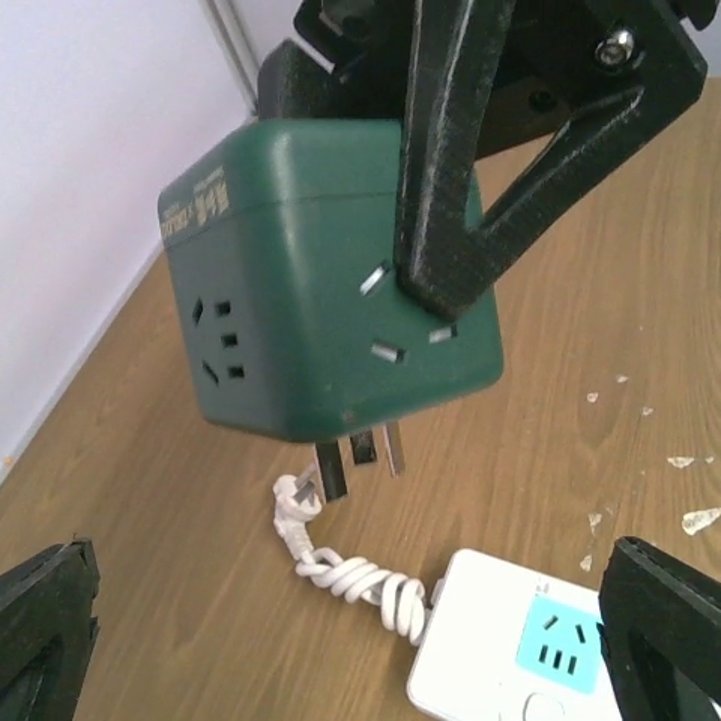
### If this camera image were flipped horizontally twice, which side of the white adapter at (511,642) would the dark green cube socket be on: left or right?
Left.

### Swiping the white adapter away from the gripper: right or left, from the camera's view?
Right.

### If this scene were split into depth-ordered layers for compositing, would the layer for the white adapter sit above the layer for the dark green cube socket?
No.

